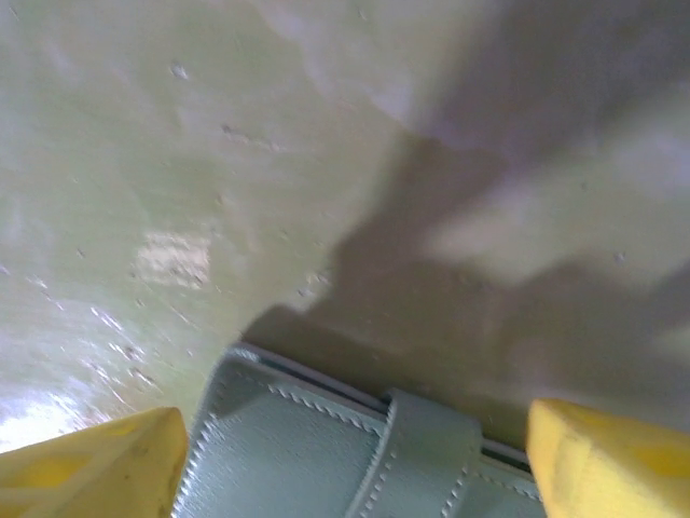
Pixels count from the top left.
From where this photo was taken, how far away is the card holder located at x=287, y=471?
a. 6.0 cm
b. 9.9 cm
b

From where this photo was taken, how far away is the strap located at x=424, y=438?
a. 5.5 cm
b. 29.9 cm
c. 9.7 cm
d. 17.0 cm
c

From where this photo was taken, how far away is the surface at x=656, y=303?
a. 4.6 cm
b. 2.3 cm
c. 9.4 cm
c

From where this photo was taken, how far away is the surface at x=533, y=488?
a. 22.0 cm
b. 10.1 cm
b

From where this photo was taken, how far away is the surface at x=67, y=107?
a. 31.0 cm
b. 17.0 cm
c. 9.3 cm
c

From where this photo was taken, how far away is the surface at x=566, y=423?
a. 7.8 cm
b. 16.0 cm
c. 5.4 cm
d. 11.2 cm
a

